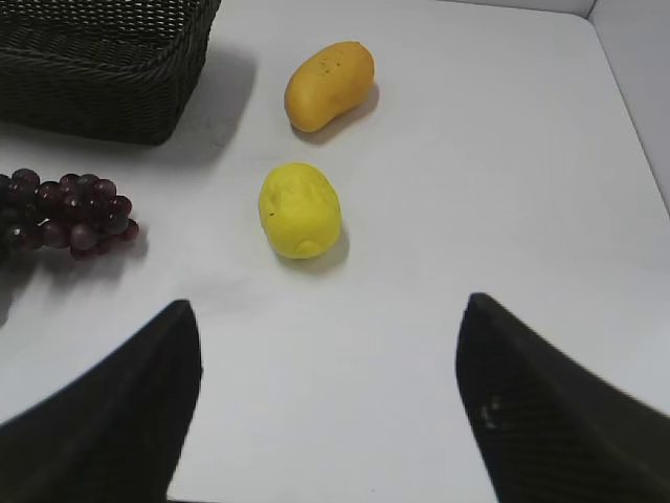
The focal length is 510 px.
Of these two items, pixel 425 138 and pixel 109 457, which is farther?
pixel 425 138

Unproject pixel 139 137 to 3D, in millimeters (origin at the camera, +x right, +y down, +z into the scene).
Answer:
(-181, -86, 472)

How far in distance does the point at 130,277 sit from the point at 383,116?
0.275 meters

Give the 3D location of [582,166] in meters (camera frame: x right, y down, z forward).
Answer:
(0.222, -0.060, 0.469)

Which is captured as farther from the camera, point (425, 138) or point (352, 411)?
point (425, 138)

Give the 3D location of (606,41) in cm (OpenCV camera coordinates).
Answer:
(30.5, -21.6, 58.7)

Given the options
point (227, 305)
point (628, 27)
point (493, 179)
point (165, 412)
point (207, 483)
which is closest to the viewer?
point (165, 412)

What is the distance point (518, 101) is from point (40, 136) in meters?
0.466

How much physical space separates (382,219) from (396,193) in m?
0.031

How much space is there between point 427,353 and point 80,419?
0.312 m

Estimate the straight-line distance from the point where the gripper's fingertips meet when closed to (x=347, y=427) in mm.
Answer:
234

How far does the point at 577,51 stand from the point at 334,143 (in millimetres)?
309

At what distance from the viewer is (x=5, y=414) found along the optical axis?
13.25 inches

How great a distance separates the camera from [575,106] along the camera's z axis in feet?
1.702

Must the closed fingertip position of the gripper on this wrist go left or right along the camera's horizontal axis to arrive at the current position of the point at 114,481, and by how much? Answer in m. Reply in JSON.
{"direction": "left", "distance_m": 0.030}

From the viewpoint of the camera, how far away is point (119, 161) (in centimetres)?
46.9

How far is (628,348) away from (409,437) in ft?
0.560

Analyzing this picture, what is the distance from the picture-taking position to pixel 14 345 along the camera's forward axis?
366 mm

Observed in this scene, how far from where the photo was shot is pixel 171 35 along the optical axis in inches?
21.42

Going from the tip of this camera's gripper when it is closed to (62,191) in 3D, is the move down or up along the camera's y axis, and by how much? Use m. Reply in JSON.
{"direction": "up", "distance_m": 0.055}

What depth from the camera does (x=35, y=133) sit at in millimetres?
490

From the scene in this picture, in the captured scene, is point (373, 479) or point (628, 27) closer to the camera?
point (373, 479)

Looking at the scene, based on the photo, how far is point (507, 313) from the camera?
0.110 metres

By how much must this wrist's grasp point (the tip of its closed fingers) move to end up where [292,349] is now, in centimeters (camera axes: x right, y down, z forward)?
(-3.0, 5.7, 24.2)

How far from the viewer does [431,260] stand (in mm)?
408

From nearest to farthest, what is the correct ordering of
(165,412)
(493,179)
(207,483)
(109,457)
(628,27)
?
(109,457)
(165,412)
(207,483)
(493,179)
(628,27)

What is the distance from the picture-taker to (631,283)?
15.63 inches
